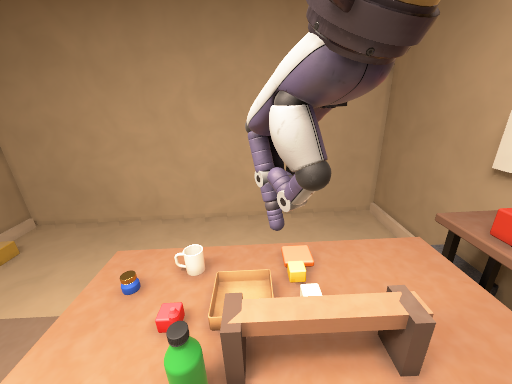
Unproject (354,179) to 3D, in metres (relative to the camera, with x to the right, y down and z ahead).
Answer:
(1.167, -0.148, 2.761)

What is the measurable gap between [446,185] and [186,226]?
248.2 centimetres

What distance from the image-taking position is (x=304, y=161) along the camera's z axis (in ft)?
0.50

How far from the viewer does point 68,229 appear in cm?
276.1

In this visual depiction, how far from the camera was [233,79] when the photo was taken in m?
2.35

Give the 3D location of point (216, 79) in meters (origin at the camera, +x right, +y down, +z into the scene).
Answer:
(-0.397, -1.131, 2.344)

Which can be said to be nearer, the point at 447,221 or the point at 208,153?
the point at 447,221

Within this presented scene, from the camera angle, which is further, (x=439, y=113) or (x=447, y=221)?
(x=439, y=113)

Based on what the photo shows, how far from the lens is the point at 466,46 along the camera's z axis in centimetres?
155.1

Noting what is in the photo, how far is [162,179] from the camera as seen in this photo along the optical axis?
8.901 feet

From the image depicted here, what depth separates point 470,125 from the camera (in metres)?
1.55

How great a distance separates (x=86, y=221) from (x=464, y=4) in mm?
4072

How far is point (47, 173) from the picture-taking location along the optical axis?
8.725ft

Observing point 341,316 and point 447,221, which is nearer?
point 341,316

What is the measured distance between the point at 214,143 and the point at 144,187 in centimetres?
99.6

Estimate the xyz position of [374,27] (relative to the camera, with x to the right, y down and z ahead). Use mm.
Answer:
(52, -73, 103)

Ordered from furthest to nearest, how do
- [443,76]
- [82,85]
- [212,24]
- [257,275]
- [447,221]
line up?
1. [82,85]
2. [212,24]
3. [443,76]
4. [447,221]
5. [257,275]

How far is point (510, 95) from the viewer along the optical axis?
4.270 ft

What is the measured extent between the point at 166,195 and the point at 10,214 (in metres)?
1.70

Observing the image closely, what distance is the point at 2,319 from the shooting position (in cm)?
158.3

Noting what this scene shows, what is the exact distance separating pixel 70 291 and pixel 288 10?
3028 millimetres

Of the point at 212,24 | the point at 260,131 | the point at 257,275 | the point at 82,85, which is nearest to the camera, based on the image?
the point at 260,131

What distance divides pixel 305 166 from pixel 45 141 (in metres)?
3.36
